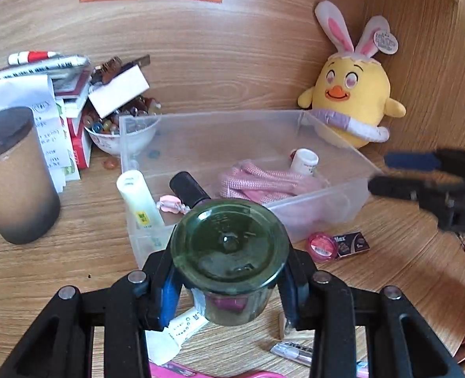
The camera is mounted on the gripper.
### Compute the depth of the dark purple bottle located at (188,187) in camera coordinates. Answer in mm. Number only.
241

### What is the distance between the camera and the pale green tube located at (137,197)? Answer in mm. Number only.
122

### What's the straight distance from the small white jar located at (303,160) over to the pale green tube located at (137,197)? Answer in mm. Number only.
204

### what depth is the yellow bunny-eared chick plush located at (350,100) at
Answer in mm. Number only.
343

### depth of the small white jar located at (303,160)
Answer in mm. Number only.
272

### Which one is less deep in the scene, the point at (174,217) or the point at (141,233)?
point at (141,233)

